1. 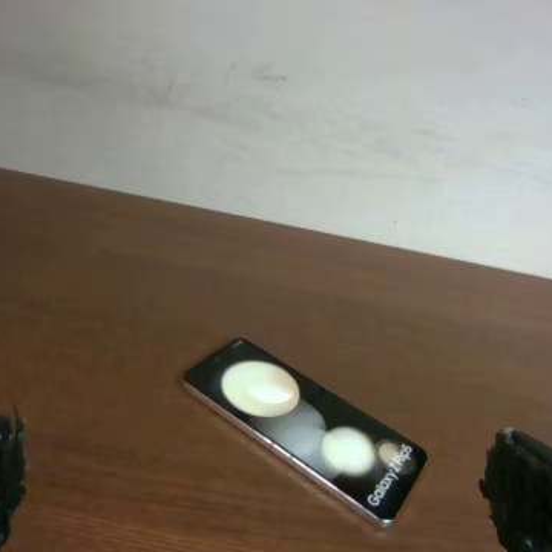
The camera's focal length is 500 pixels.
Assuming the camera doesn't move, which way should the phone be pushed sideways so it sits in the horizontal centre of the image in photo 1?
left
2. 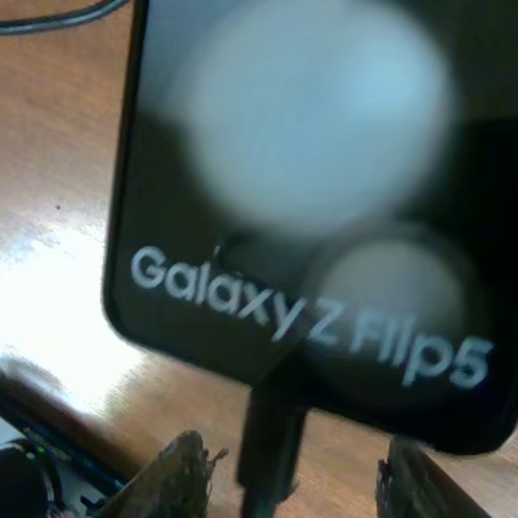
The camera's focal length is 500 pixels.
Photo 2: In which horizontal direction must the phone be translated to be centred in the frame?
left
